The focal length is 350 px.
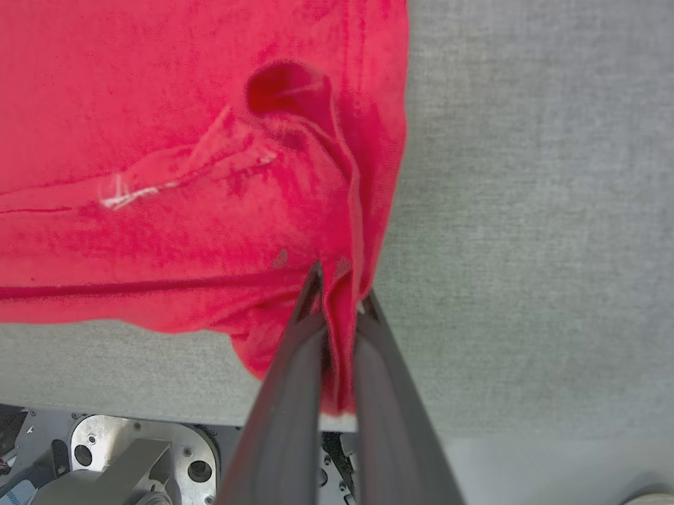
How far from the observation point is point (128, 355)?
13.9 cm

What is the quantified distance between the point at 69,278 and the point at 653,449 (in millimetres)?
243

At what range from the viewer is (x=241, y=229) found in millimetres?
116

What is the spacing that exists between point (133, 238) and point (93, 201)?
0.019 metres

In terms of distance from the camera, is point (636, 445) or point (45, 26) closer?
point (45, 26)

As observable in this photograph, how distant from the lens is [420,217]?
0.383ft

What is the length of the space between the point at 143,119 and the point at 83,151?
0.025 m

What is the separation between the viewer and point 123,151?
116mm

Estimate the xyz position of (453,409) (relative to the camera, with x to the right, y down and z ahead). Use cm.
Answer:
(4.5, 6.1, 13.4)

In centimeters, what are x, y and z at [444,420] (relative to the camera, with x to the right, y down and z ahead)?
(4.2, 6.6, 13.6)

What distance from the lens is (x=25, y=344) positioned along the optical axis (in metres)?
0.140

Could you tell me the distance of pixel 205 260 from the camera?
0.120 metres

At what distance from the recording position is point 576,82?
105 millimetres

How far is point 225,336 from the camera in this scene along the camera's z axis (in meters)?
0.131

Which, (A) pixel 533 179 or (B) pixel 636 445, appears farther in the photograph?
(B) pixel 636 445

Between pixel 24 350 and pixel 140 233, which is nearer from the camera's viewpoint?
pixel 140 233

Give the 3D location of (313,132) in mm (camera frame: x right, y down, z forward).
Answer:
(-7, -37, 104)

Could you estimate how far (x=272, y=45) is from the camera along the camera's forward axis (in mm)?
105

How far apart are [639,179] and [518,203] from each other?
40mm

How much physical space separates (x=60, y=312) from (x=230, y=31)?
0.123m
